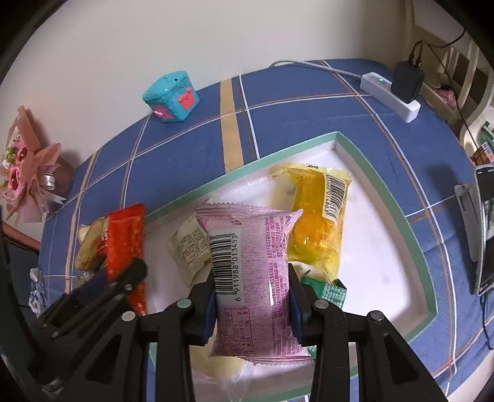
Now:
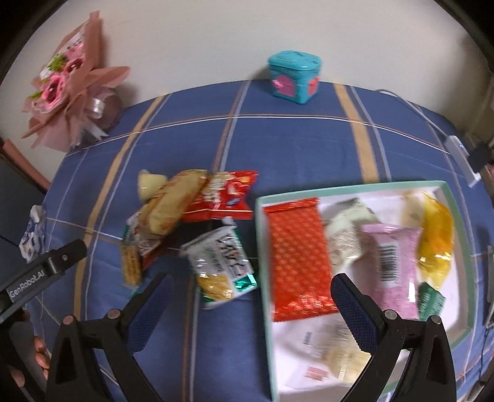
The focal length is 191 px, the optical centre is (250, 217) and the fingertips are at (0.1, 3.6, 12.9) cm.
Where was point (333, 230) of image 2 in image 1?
[181, 238]
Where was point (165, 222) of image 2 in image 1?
[84, 261]
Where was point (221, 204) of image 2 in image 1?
[108, 240]
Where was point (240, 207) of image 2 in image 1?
[118, 240]
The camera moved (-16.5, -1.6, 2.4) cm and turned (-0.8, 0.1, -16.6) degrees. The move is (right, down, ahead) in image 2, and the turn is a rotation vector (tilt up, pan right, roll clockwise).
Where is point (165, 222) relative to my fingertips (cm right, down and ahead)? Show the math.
In image 1: (84, 261)
Lens distortion: too large to triangulate
Depth ≈ 16.8 cm
Right of the camera ≈ -8.0 cm
Down from the camera ≈ 0.5 cm
From the fingertips = (right, down, depth) - fingertips = (-8.0, 0.5, 16.8) - (0.1, 3.6, 12.9) = (-8.1, -3.1, 3.9) cm
Between the fingers? no
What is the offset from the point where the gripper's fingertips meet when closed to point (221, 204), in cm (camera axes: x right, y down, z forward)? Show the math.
In image 1: (108, 240)
Lens distortion: too large to triangulate
Depth ≈ 18.2 cm
Right of the camera = (x - centre x) * depth / focal length = (221 - 250) * 18.2 / 191 = -2.8 cm
Down from the camera = (y - centre y) * depth / focal length = (204 - 217) * 18.2 / 191 = -1.2 cm
From the fingertips = (right, down, depth) - fingertips = (-2.8, -1.2, 18.2) - (0.1, 3.6, 12.9) = (-2.9, -4.8, 5.3) cm
Between the fingers? no
